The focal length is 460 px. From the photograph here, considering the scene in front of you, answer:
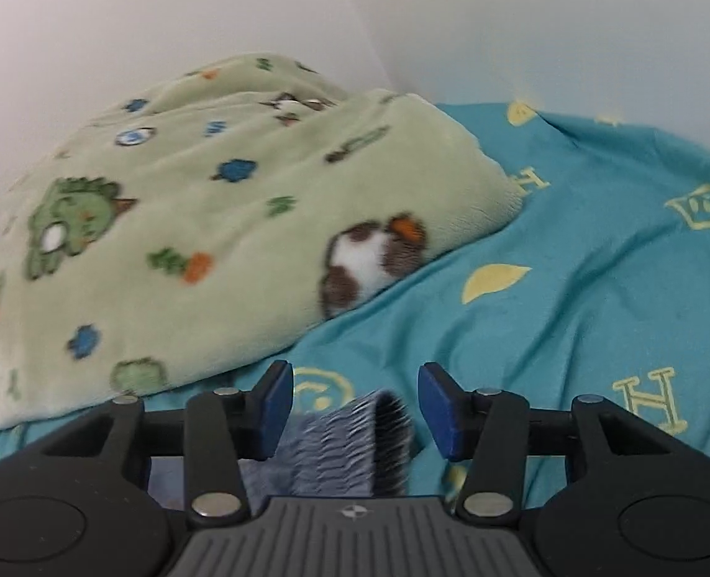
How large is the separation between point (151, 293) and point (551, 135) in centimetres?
49.9

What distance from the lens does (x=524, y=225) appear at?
1.190ft

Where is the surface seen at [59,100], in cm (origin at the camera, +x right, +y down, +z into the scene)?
(-68.6, -42.3, 84.8)

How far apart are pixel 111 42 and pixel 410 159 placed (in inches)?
33.31

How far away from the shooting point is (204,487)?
62mm

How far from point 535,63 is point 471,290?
0.36 meters

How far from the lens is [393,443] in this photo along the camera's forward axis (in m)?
0.24

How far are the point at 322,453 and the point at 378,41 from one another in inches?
38.04

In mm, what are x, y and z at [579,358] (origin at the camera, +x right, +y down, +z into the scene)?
(133, 43, 251)

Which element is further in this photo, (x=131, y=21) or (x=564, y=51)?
(x=131, y=21)

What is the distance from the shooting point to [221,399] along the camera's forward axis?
9.5 cm

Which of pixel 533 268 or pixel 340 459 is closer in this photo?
pixel 340 459

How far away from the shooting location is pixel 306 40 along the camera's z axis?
37.57 inches

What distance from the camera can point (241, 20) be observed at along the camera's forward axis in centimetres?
89.5

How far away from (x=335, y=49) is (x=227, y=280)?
0.78 meters

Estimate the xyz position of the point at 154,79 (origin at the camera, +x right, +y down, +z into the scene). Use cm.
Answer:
(-45.4, -46.3, 89.9)

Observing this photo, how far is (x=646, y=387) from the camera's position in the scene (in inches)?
8.60

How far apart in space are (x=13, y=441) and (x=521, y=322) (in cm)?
62.9

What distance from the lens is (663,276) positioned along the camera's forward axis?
0.868 feet

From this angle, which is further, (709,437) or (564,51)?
(564,51)

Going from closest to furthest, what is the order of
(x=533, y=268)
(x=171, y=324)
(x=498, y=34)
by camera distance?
(x=533, y=268) → (x=171, y=324) → (x=498, y=34)

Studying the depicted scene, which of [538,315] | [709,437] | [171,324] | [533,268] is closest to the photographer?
[709,437]

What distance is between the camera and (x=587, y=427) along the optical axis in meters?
0.08
